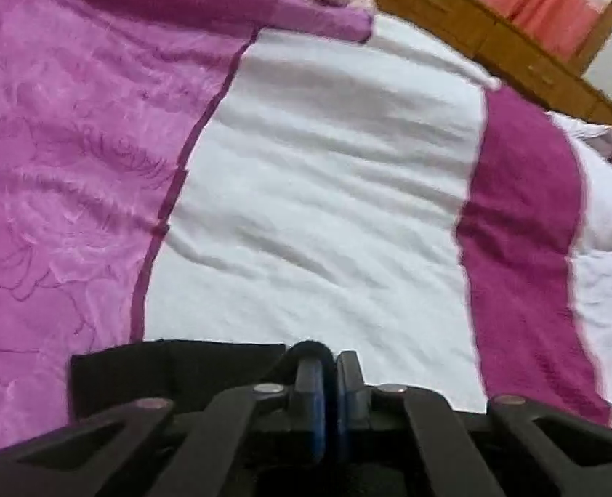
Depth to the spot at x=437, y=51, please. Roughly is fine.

713 millimeters

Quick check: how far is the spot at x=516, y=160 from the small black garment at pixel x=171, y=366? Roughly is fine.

504 millimeters

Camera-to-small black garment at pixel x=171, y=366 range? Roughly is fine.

291 millimeters

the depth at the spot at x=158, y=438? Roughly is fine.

85 millimeters

